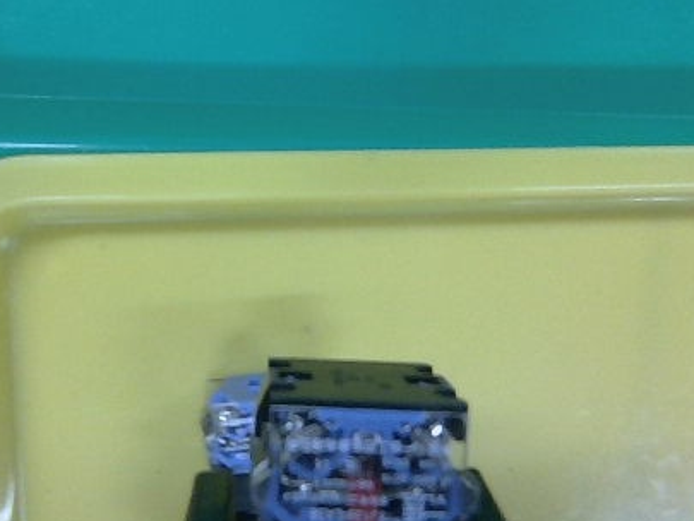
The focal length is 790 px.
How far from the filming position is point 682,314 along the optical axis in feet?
1.039

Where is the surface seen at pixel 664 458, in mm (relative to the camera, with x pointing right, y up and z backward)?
(126, -79, -331)

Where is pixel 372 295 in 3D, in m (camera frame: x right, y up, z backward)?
(0.009, -0.012, -0.286)

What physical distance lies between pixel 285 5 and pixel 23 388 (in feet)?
0.512

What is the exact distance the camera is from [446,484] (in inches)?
5.22

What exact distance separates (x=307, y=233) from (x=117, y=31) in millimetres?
92

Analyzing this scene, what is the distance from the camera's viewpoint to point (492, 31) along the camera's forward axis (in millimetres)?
275

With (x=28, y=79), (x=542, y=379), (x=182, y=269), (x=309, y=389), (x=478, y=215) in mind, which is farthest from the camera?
(x=542, y=379)

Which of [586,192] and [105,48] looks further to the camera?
[586,192]

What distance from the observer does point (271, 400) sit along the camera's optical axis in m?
0.135

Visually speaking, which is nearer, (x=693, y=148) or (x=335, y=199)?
(x=335, y=199)

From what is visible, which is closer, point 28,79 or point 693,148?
point 28,79

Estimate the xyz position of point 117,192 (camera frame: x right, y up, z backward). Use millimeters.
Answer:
(-68, 20, -231)

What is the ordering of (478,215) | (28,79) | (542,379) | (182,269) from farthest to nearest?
(542,379) > (478,215) > (182,269) > (28,79)

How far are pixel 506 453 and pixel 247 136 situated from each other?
6.32 inches

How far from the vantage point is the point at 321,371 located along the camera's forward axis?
0.149 meters

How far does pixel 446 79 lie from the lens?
0.900ft

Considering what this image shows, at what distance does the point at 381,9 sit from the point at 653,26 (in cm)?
10.1

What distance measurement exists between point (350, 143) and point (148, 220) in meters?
0.071

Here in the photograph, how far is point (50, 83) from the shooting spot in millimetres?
242

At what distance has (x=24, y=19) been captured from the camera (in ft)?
0.782

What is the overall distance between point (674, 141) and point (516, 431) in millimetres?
121

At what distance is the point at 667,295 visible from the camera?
1.028ft
